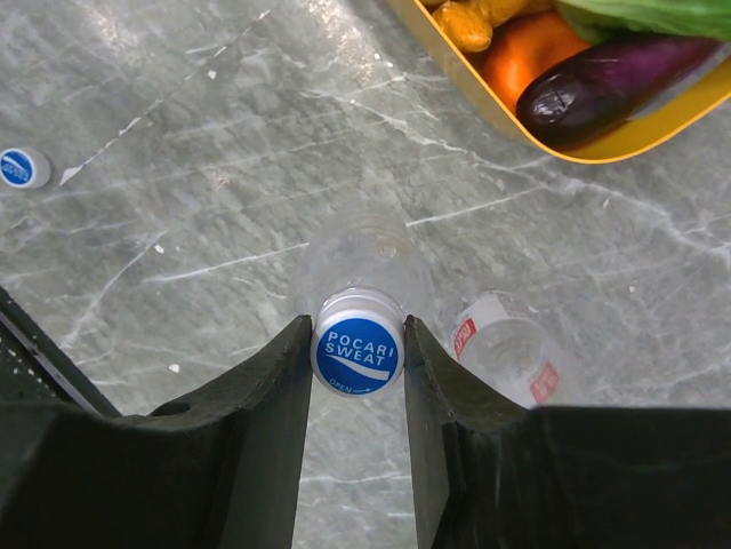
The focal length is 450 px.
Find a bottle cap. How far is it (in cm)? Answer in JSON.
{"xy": [356, 349], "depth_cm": 12.9}
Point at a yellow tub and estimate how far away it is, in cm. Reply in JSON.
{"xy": [643, 134], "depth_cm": 23.8}
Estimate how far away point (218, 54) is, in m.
0.32
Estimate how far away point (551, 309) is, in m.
0.37
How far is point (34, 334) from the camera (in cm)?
39.0
